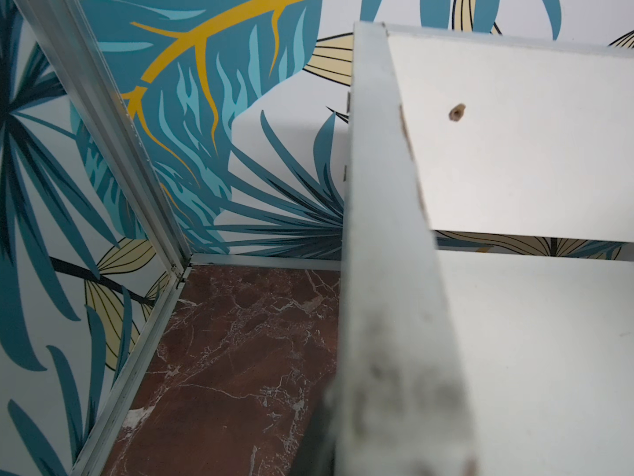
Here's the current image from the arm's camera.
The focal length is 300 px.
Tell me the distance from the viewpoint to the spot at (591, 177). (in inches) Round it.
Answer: Approx. 5 inches.
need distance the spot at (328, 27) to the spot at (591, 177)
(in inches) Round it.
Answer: Approx. 11 inches.
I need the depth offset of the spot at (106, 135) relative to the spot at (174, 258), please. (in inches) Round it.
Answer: Approx. -6 inches.
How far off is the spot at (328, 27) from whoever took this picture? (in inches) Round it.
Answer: Approx. 12 inches.
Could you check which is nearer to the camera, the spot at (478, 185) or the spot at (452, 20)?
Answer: The spot at (478, 185).
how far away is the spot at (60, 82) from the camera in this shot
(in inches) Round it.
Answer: Approx. 13 inches.
